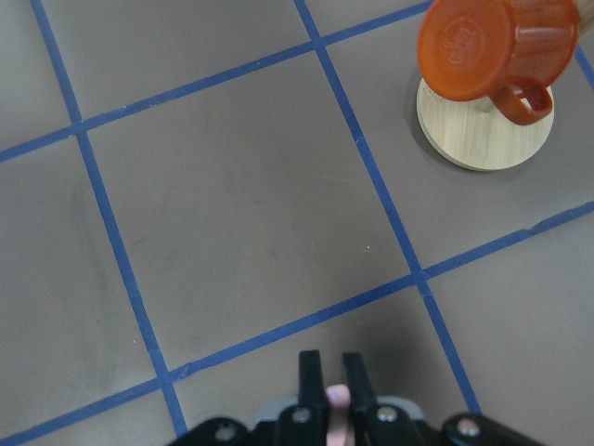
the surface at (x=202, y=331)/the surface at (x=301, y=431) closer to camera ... surface at (x=301, y=431)
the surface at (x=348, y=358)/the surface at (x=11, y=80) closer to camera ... surface at (x=348, y=358)
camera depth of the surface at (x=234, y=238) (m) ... 0.383
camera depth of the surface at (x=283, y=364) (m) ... 0.368
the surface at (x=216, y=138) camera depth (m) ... 0.397
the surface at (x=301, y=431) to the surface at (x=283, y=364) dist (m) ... 0.272
